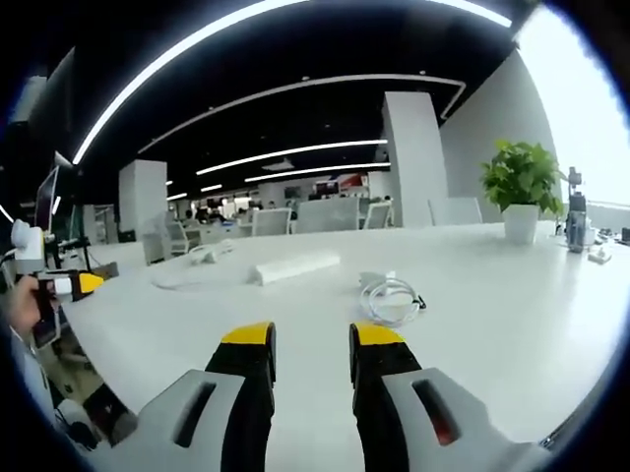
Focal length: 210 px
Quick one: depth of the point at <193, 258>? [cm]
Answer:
approximately 65.8 centimeters
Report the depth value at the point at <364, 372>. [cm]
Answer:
approximately 6.7 centimeters
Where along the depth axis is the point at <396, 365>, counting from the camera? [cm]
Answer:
approximately 6.7 centimeters
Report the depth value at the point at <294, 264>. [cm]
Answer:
approximately 46.1 centimeters
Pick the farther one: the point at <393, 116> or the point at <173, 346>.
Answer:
the point at <393, 116>
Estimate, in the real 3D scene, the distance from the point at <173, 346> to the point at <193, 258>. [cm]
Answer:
approximately 54.8 centimeters
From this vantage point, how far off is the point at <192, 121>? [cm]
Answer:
approximately 278.9 centimeters
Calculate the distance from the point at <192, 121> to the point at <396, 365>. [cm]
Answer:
approximately 402.3 centimeters
